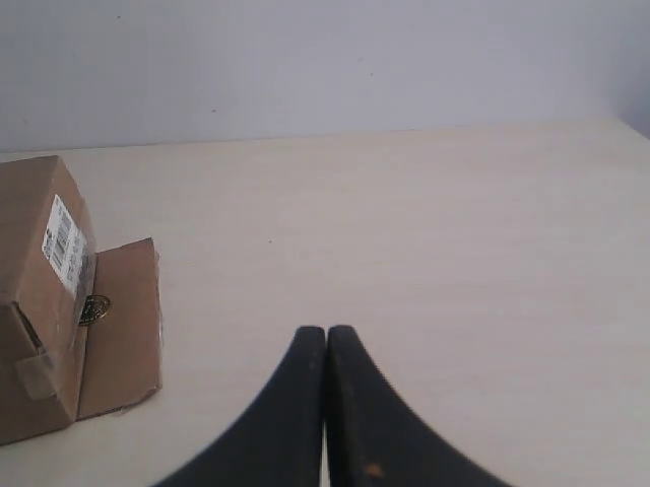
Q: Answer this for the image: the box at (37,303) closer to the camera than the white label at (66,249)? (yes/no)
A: yes
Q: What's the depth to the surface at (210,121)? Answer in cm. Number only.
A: 65.9
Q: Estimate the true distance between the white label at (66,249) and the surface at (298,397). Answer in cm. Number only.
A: 30.8
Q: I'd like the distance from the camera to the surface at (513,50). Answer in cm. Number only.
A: 62.9
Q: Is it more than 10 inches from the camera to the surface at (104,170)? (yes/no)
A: yes
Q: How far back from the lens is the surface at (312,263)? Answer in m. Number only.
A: 0.443
